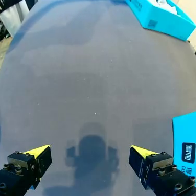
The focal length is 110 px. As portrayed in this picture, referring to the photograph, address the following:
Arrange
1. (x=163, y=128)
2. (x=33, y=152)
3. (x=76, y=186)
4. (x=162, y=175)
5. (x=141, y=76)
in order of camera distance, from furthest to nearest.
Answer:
(x=141, y=76) > (x=163, y=128) > (x=76, y=186) > (x=33, y=152) > (x=162, y=175)

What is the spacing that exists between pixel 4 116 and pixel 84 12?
22.67 inches

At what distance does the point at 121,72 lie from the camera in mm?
326

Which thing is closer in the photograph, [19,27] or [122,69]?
[122,69]

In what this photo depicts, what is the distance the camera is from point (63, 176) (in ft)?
0.753

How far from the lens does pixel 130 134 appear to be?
10.75 inches

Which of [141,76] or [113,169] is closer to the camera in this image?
[113,169]

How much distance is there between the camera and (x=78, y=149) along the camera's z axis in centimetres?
25.7

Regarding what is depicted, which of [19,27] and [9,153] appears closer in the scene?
[9,153]

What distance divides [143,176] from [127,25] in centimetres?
52.8

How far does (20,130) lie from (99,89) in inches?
10.45

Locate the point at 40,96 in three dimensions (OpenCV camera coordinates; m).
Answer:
(-0.169, -0.007, 0.294)

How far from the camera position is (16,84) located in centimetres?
30.2

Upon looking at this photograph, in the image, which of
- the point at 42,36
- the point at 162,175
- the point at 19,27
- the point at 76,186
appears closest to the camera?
the point at 162,175

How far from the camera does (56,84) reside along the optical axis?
0.307 metres

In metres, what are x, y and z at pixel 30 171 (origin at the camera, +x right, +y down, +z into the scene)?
(-0.048, 0.052, 0.054)

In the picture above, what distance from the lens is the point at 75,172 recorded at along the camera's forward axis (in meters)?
0.236

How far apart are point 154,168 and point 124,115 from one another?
0.230m

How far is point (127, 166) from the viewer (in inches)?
9.70

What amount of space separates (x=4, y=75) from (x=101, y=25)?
0.443m

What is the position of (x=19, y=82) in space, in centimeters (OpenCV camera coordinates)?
(-26.6, -6.0, 30.5)

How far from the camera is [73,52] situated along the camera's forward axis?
1.130ft

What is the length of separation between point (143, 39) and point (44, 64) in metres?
0.395
